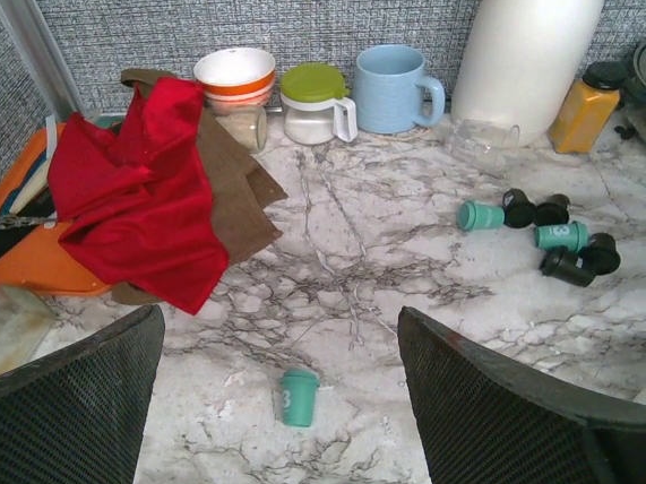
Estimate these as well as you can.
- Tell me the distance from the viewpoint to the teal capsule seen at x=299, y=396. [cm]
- Approximately 37.4 cm
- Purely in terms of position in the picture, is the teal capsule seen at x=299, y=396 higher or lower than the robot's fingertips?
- Lower
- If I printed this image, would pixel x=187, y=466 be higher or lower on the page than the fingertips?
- Lower
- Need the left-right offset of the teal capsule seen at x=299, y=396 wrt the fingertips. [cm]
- 1.9 cm right
